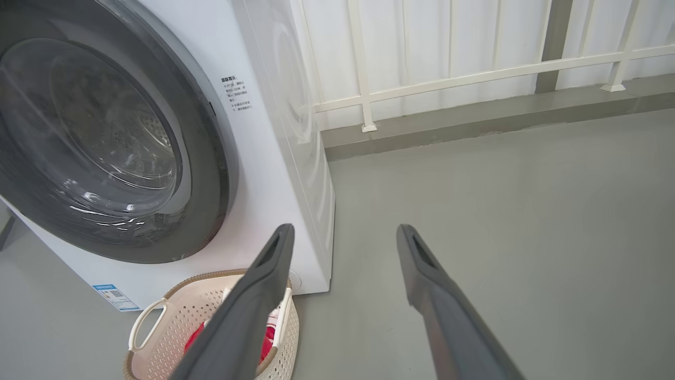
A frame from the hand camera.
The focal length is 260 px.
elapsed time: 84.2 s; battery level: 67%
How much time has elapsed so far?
The elapsed time is 84.2 seconds.

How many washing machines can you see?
Just one.

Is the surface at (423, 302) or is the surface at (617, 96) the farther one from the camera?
The surface at (617, 96)

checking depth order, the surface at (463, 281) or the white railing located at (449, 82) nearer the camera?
The surface at (463, 281)

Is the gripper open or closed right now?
It is open.

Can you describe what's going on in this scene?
A white front-loading washing machine with a dark round door stands on a smooth grey floor, tilted in the camera's view. In front of it is a light-coloured basket with something red and white inside, and two dark gripper fingers reach in from the bottom. A pale railing runs along a low grey ledge in the background.

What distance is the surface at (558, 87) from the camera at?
124.6 centimetres

